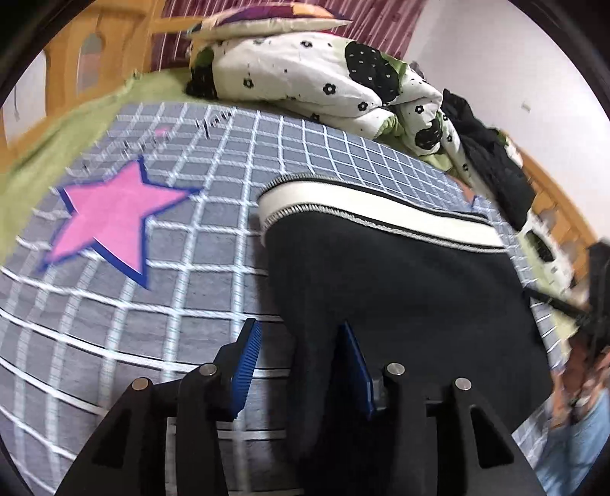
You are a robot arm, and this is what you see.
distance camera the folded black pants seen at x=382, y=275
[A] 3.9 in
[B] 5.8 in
[B]
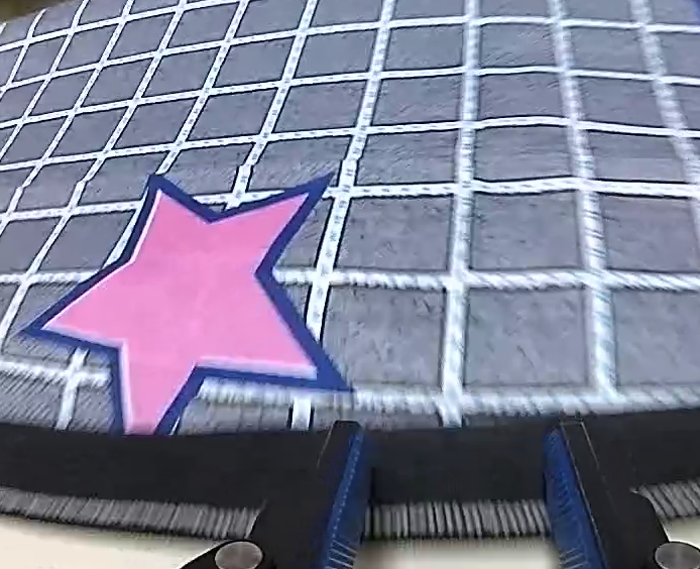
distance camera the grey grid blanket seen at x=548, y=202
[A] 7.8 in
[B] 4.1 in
[A]
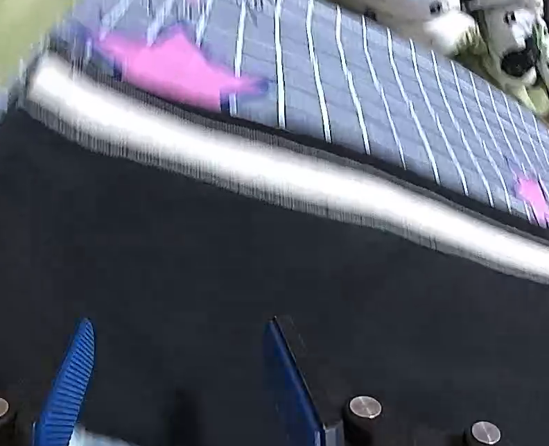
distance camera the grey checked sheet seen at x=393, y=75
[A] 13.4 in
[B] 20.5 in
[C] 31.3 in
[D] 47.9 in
[B]
